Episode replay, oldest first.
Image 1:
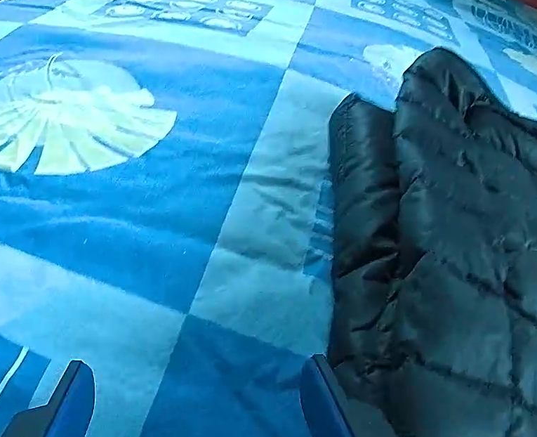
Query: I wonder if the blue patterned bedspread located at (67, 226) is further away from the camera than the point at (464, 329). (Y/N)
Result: Y.
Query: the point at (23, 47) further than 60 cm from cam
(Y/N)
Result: N.
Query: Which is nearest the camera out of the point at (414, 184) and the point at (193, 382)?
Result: The point at (193, 382).
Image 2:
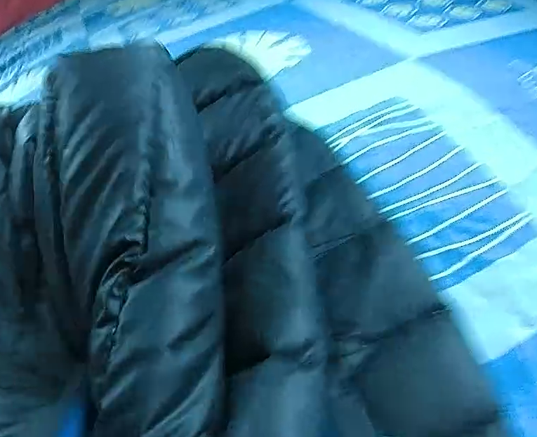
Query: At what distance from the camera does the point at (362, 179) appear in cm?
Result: 24.2 cm.
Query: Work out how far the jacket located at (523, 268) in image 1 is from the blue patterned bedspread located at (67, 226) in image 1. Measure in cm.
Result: 21.1 cm.
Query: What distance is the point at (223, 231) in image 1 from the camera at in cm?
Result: 20.7 cm.
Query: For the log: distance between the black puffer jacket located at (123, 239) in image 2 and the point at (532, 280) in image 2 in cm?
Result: 17.9 cm.
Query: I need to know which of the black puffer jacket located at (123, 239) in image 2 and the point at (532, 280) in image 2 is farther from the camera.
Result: The point at (532, 280) in image 2.
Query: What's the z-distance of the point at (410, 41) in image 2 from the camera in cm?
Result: 34.6 cm.
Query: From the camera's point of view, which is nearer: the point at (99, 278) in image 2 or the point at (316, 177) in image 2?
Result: The point at (99, 278) in image 2.
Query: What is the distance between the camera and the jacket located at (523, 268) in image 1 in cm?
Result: 16.7 cm.
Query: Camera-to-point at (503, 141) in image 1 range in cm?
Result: 23.8 cm.
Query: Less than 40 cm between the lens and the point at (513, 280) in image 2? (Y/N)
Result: Y.
